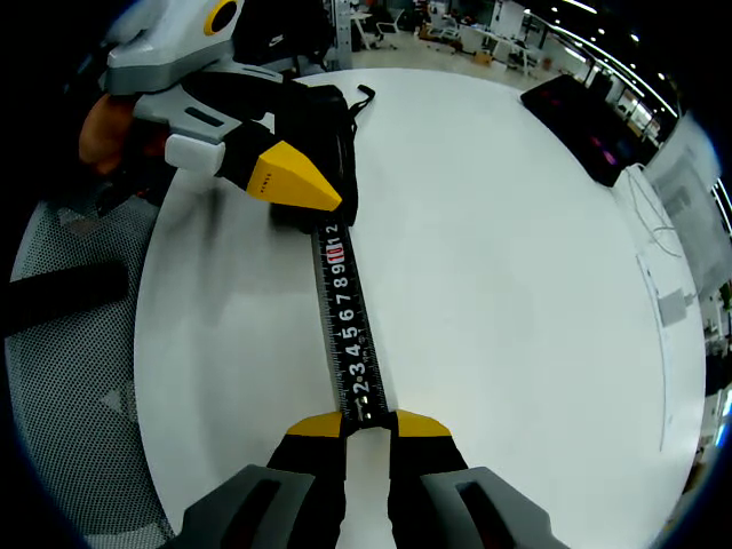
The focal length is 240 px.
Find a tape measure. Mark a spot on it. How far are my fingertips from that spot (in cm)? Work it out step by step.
Where the fingertips would meet: pixel (375, 402), depth ≈ 12.5 cm
Tape measure: pixel (349, 340), depth ≈ 11.8 cm
Forward = object depth - fingertip depth = 11.8 - 12.5 = -0.7 cm
Right of the fingertips ≈ -1.3 cm
Down from the fingertips ≈ -3.8 cm
Distance = sqrt(forward^2 + right^2 + down^2) = sqrt((-0.7)^2 + (-1.3)^2 + (-3.8)^2) = 4.1 cm
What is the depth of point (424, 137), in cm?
20.6
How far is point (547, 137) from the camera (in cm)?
23.7
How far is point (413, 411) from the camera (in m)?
0.12
